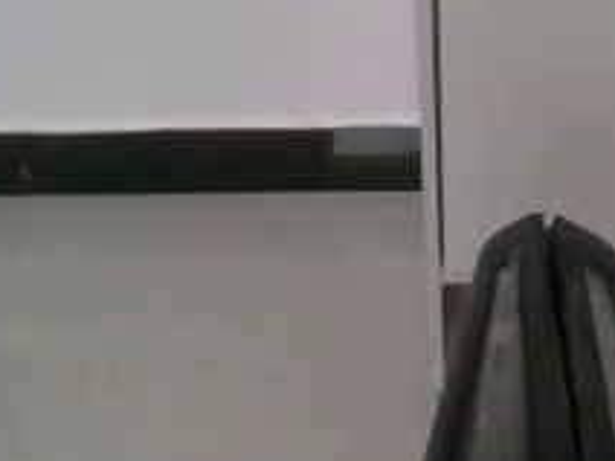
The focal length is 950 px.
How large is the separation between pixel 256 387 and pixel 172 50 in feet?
1.076

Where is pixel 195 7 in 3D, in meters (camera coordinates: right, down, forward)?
(-0.096, -0.201, 0.908)

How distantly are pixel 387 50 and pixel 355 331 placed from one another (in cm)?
26.8

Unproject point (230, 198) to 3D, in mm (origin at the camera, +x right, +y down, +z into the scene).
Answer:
(-75, -32, 1017)

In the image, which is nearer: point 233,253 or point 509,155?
point 509,155

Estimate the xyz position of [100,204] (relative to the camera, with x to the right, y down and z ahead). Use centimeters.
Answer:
(-20.8, -2.5, 103.5)

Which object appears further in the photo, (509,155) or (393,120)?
(393,120)

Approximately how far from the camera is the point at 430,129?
0.607 metres

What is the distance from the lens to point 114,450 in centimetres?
82.9

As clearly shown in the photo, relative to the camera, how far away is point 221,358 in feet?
2.893

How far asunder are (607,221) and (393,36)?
333 mm

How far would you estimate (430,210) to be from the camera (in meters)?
0.655

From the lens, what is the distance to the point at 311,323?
2.945 ft

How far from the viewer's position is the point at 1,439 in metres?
0.854

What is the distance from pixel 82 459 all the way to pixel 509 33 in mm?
509

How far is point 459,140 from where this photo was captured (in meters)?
0.612

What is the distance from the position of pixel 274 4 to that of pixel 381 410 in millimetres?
380

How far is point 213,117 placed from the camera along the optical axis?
98.5 cm

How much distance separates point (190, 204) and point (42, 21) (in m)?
0.219

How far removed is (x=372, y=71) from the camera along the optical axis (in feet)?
3.061
